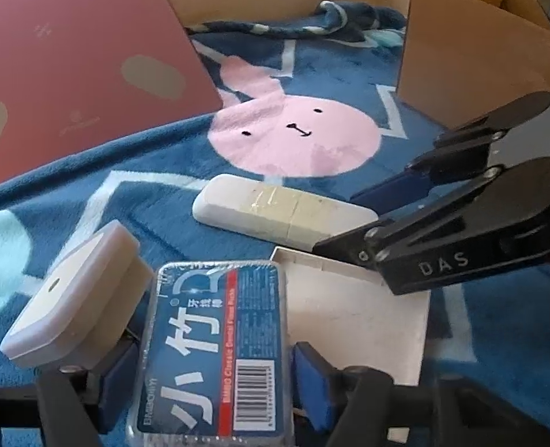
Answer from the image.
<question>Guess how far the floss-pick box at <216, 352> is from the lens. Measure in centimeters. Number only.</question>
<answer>13.6</answer>
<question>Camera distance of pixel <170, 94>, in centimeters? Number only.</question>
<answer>35.2</answer>
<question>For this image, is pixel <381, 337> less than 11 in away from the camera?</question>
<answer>Yep.</answer>
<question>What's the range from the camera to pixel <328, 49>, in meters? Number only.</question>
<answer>0.493</answer>
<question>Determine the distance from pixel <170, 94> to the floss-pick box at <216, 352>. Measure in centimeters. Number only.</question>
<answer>27.4</answer>
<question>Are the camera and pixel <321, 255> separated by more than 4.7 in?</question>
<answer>Yep.</answer>
